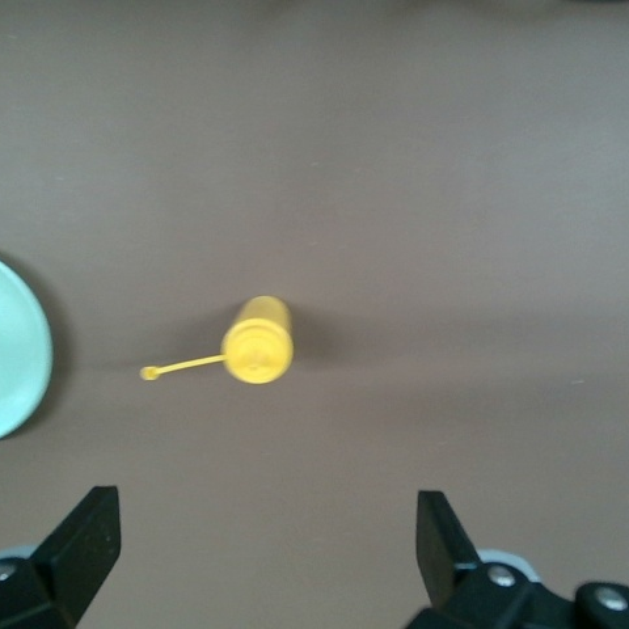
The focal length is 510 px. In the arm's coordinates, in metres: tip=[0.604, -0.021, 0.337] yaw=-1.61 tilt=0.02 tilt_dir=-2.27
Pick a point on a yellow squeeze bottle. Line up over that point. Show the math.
Yellow squeeze bottle: pixel (257, 343)
Where the gripper would land: (282, 365)
Offset right in the picture: about -0.018 m
Offset up in the picture: about 0.017 m
Picture right, in the arm's axes = (cos(yaw), sin(yaw)) = (cos(-1.61), sin(-1.61)) = (-0.039, -0.999)
Picture up, in the arm's axes = (-sin(yaw), cos(yaw)) = (0.999, -0.039)
Move = offset right * picture right + offset up * picture up = -0.018 * (-0.039, -0.999) + 0.017 * (0.999, -0.039) = (0.018, 0.017) m
New position = tip + move = (0.604, -0.021) + (0.018, 0.017) = (0.622, -0.004) m
Distance to move = sqrt(0.018^2 + 0.017^2) = 0.025 m
Lined up before moving (within 0.02 m)? 0.025 >= 0.02, so no
